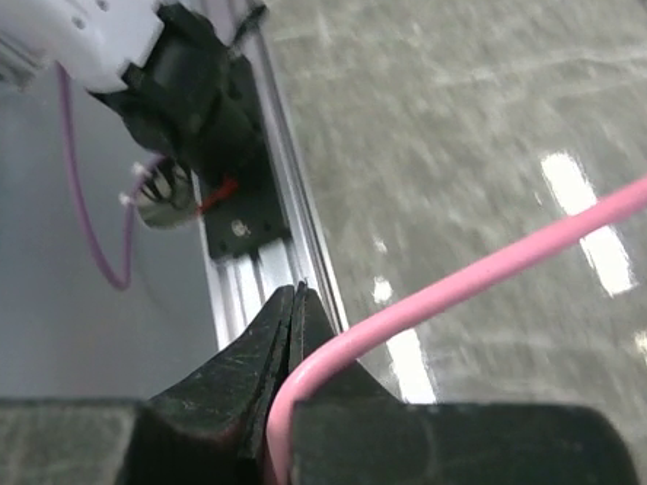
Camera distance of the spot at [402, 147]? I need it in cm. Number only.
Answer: 43.3
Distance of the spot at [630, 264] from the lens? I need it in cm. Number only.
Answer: 33.8
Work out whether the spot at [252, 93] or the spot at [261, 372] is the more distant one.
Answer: spot at [252, 93]
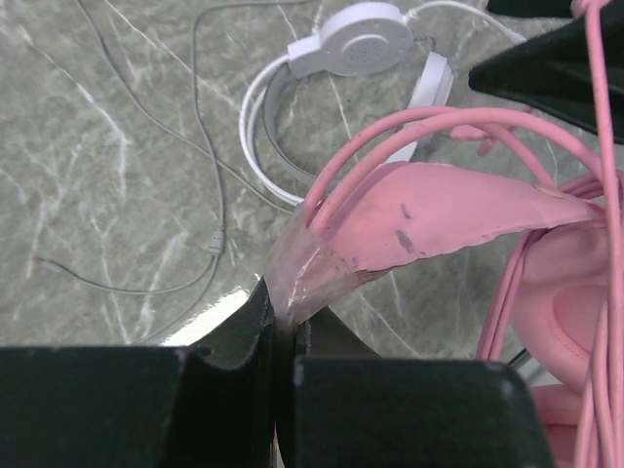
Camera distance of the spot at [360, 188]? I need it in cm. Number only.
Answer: 12.1
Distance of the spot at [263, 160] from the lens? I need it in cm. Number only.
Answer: 43.2
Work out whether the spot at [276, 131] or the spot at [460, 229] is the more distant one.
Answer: spot at [276, 131]
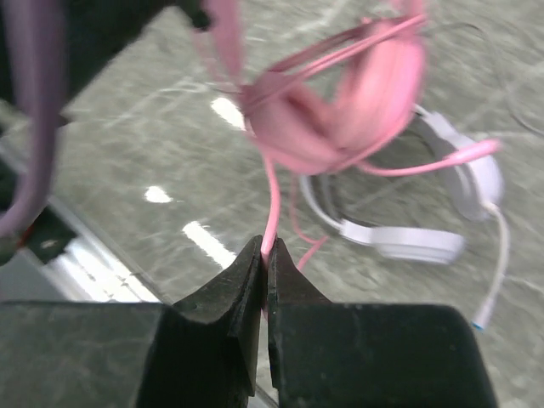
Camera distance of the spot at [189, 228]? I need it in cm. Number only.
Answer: 47.1
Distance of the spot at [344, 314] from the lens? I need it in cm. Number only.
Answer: 3.3
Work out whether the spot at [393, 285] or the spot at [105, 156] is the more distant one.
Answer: spot at [105, 156]
